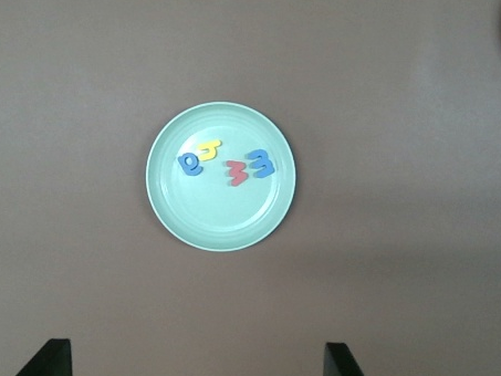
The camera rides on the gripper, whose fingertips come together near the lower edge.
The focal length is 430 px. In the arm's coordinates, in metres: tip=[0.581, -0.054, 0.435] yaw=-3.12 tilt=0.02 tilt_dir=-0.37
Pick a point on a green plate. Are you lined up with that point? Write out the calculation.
Green plate: pixel (217, 226)
Where the gripper would land: (225, 221)
Offset right in the picture ≈ -0.011 m
Offset up in the picture ≈ -0.006 m
Picture right, in the arm's axes = (cos(yaw), sin(yaw)) = (cos(-3.12), sin(-3.12)) = (-1.000, -0.022)
Picture up, in the arm's axes = (-sin(yaw), cos(yaw)) = (0.022, -1.000)
Move = offset right × picture right + offset up × picture up = -0.011 × (-1.000, -0.022) + (-0.006) × (0.022, -1.000) = (0.011, 0.006) m
Goal = tip + move = (0.581, -0.054) + (0.011, 0.006) = (0.592, -0.048) m
Length of the move = √(0.011² + 0.006²) = 0.013 m
Lined up (within 0.02 m)? 0.013 < 0.02, so yes
